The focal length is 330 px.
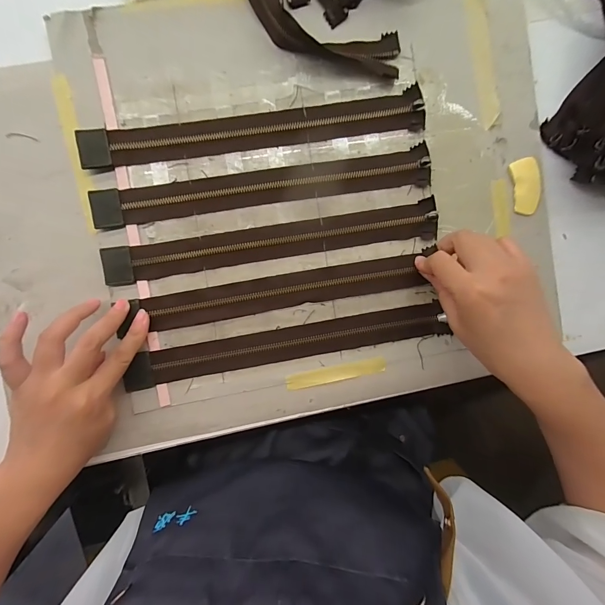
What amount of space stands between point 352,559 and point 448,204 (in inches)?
12.26

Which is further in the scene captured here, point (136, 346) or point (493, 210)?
point (493, 210)

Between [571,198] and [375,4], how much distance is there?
10.49 inches

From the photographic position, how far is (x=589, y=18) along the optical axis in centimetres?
30.9

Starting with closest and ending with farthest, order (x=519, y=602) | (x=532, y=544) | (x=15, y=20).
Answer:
(x=519, y=602)
(x=532, y=544)
(x=15, y=20)

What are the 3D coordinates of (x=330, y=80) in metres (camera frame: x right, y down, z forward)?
(0.027, -0.210, 0.309)

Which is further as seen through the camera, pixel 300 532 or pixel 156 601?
pixel 300 532

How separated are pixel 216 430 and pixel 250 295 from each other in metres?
0.137

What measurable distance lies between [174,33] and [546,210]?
15.44 inches

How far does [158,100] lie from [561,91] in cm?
38.9

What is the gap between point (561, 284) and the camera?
1.095 feet

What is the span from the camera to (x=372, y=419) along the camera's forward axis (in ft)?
1.391

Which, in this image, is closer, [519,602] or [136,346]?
[519,602]

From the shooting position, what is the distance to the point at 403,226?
0.320 meters

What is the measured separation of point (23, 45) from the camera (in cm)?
28.0

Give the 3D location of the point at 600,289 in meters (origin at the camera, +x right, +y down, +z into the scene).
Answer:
(0.312, -0.014, 0.341)

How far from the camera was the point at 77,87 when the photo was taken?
11.43 inches

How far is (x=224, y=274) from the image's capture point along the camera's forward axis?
0.315 metres

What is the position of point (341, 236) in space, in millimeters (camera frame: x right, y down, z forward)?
(38, -65, 320)

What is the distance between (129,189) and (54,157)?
6.8 centimetres

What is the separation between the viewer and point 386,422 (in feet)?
1.437

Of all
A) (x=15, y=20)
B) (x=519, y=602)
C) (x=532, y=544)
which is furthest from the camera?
(x=15, y=20)

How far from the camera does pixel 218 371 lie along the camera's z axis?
318mm
